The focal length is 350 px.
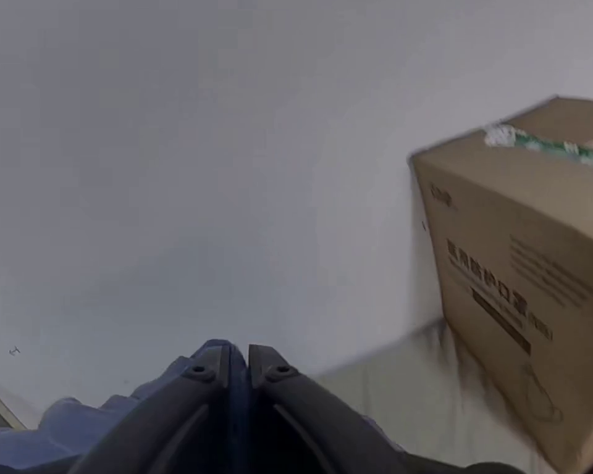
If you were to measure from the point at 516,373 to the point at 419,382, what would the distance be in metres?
0.27

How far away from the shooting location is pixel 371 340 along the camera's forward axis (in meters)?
0.98

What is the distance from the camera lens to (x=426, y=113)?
30.38 inches

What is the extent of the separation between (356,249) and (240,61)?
0.52 m

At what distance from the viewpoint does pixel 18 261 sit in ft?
2.38

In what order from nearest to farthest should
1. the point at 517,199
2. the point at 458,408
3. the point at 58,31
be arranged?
1. the point at 517,199
2. the point at 58,31
3. the point at 458,408

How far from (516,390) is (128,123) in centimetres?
101.7

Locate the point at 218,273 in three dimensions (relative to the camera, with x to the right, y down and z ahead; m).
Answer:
(-0.186, 0.090, 0.826)

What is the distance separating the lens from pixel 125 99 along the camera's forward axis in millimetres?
644

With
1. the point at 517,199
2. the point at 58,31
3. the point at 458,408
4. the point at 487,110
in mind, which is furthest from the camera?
the point at 487,110

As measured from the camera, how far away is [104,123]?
2.146 ft

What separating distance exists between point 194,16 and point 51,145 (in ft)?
1.43

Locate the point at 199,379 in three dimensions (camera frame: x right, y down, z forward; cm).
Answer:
(-2.4, 3.8, 8.5)

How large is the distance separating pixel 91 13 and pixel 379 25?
639mm

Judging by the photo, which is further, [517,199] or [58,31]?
[58,31]

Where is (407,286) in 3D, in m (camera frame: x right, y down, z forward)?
(0.305, 0.137, 0.936)

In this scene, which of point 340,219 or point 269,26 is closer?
point 269,26

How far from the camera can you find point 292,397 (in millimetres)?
81

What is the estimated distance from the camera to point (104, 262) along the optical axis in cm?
76.6

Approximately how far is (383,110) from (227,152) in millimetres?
366

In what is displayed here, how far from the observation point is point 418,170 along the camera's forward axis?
0.81 m

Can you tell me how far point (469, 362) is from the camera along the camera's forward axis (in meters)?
0.82

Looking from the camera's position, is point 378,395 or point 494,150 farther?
point 378,395
